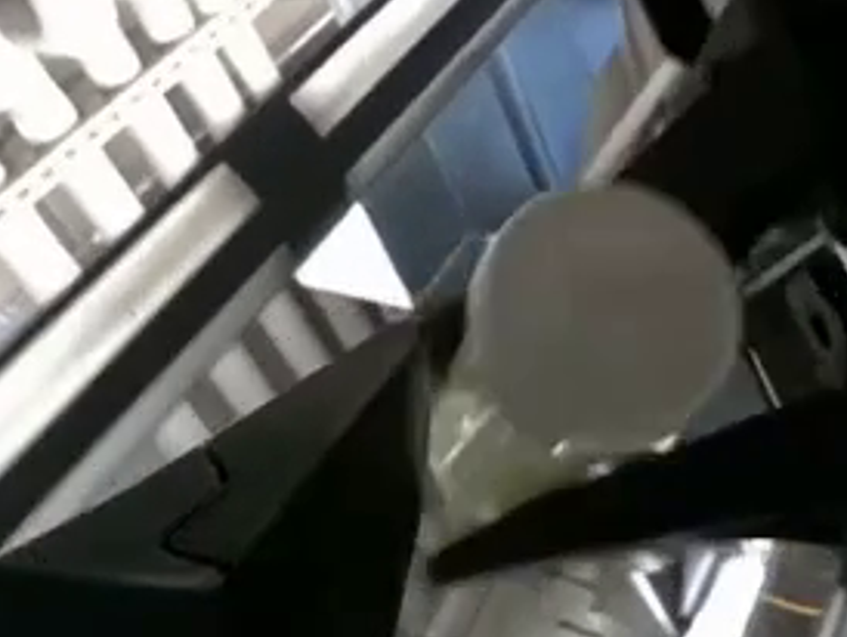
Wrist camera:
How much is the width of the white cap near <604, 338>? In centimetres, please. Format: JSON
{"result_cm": 2.7}
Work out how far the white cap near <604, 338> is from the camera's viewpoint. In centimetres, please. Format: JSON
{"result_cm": 9.8}
